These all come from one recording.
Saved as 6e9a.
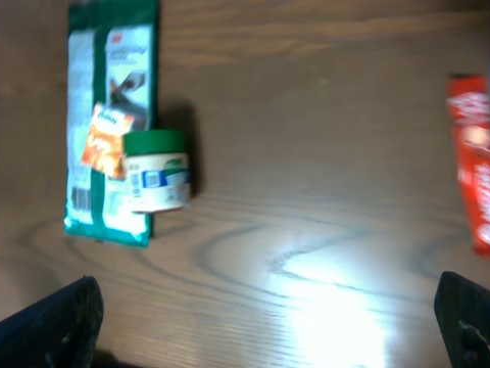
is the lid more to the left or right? left
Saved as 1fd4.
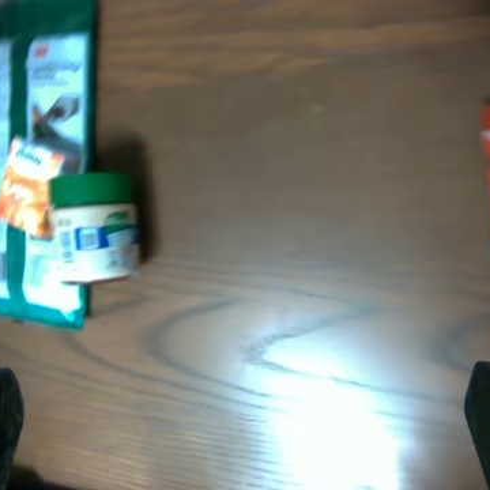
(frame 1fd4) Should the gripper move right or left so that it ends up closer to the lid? left
